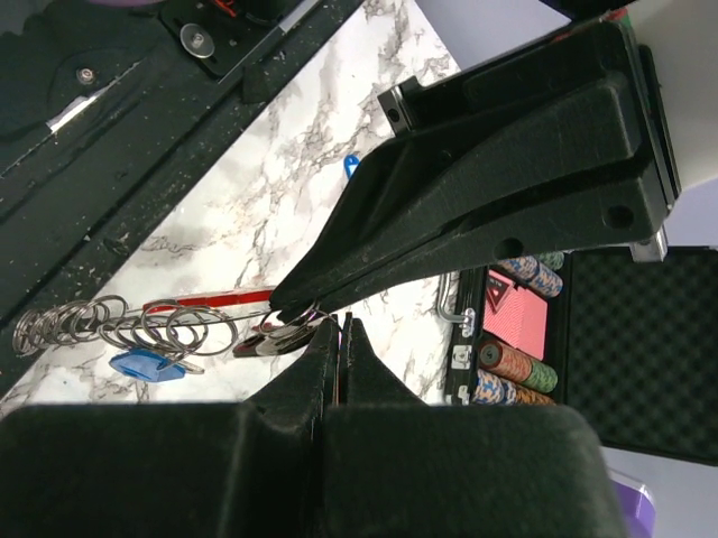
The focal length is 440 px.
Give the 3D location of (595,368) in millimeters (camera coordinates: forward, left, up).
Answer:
(638, -340, -141)

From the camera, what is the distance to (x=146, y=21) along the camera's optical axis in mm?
358

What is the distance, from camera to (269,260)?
1.327ft

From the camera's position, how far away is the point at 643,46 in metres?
0.120

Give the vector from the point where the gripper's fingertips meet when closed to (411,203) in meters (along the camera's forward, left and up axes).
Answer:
(-0.010, -0.022, 0.041)

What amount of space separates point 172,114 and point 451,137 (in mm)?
298

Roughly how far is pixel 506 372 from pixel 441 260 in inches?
17.92

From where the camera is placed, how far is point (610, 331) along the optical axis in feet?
2.127

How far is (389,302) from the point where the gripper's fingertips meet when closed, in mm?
349

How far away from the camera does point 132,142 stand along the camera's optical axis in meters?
0.344

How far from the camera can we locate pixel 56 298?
309 millimetres

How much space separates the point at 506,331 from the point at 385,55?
38.7 cm

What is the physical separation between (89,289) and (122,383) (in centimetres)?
7.4

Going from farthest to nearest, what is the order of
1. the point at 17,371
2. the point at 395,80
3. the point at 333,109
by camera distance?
the point at 395,80
the point at 333,109
the point at 17,371

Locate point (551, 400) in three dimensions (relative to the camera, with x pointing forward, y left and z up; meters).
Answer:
(0.612, -0.265, -0.181)

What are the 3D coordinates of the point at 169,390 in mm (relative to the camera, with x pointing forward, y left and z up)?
(333, 146, -91)

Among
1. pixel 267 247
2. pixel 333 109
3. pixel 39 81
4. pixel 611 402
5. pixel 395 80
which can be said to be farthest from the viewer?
pixel 611 402

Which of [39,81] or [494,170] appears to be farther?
[39,81]

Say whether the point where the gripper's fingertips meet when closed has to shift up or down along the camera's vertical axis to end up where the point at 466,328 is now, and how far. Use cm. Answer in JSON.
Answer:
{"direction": "down", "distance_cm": 4.9}

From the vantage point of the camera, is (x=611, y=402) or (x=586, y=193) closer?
(x=586, y=193)

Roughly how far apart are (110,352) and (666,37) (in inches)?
13.67

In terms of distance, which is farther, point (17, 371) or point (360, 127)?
point (360, 127)

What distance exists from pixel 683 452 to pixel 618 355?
0.138 metres

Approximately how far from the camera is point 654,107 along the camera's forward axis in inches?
4.85

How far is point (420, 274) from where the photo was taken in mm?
148

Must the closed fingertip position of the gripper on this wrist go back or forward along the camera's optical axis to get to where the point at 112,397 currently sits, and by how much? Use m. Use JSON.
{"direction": "forward", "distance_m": 0.159}

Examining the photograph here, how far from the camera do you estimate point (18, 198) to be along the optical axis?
290mm
